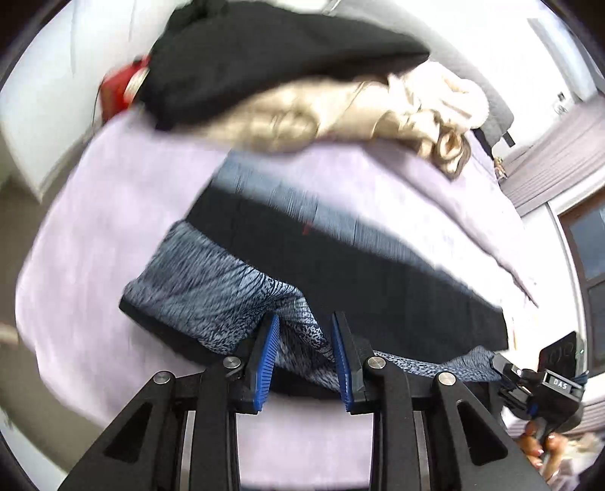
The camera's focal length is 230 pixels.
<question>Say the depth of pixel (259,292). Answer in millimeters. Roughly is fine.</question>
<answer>108</answer>
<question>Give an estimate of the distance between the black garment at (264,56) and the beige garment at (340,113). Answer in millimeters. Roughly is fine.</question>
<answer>136</answer>
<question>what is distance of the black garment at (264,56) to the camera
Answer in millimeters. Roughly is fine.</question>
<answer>196</answer>
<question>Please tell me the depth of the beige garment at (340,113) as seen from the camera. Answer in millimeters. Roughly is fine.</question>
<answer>287</answer>
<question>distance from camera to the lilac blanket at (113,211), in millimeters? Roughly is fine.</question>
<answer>187</answer>
